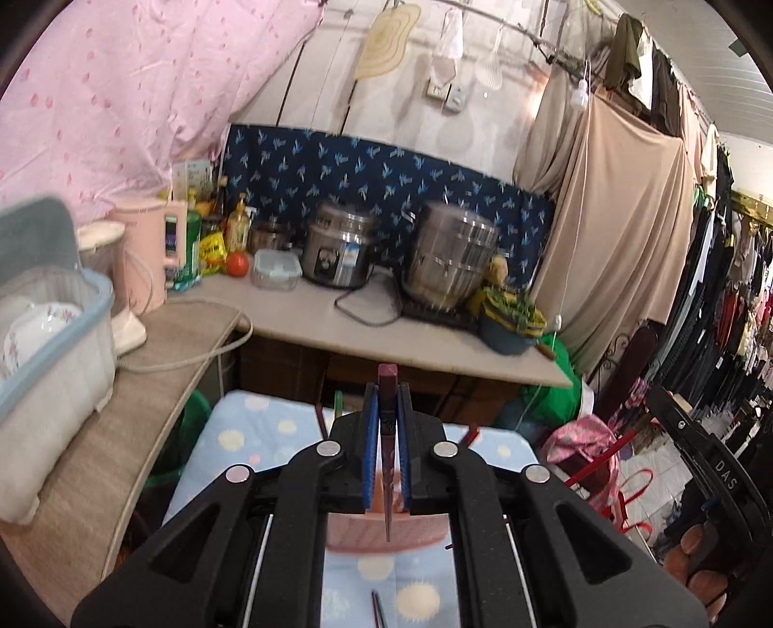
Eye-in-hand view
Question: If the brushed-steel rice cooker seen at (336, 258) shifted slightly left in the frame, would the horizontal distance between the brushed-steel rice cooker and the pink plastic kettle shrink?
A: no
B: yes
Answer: B

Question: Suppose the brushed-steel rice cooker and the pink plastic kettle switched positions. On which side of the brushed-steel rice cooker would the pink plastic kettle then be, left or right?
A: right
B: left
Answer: A

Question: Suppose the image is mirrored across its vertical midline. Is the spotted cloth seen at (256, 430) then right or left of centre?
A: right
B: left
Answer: A

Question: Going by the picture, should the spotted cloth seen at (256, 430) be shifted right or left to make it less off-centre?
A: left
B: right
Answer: B

